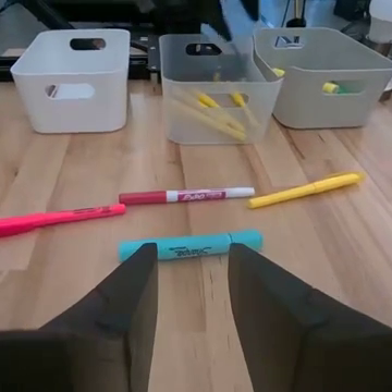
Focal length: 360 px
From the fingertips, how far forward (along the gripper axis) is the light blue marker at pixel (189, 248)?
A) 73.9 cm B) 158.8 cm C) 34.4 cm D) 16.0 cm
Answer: D
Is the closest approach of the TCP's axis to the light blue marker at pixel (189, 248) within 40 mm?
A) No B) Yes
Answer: A
